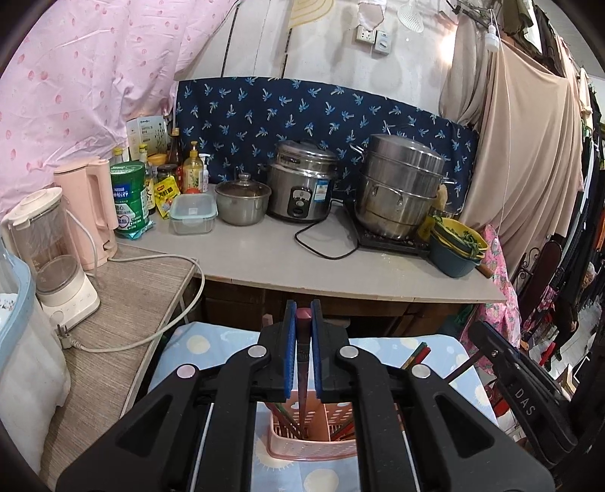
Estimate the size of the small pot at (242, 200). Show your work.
Actual span ≈ 17.0 cm
Edge pixels: (241, 173), (246, 225)
Span in pixels = √((246 − 241)² + (225 − 173)²) = 52 px
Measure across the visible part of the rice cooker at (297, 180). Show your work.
Actual span ≈ 22.6 cm
Edge pixels: (268, 174), (332, 188)
Span in pixels = √((332 − 268)² + (188 − 174)²) = 66 px
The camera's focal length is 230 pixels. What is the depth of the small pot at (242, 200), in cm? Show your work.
Depth = focal length × actual span / span in pixels = 230 × 17.0 / 52 = 75.2 cm
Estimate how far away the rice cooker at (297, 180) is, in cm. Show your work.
Depth = focal length × actual span / span in pixels = 230 × 22.6 / 66 = 78.8 cm
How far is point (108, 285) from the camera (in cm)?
36.0
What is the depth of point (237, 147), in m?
0.955
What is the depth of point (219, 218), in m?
0.754
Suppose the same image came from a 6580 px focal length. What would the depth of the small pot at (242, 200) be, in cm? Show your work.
Depth = focal length × actual span / span in pixels = 6580 × 17.0 / 52 = 2151.2 cm
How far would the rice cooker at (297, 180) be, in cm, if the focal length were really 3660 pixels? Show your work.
Depth = focal length × actual span / span in pixels = 3660 × 22.6 / 66 = 1253.3 cm
